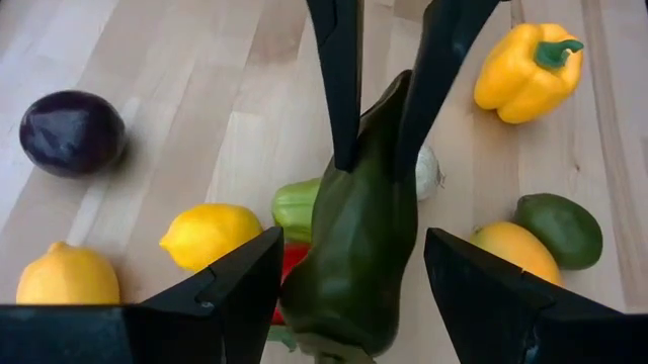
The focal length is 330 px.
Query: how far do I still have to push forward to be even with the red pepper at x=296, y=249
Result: About 0.103 m along the axis.
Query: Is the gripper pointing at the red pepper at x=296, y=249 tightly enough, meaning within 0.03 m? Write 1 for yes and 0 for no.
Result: 0
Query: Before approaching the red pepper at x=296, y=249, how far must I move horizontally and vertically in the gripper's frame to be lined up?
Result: Move 0.032 m to the left and 0.065 m down.
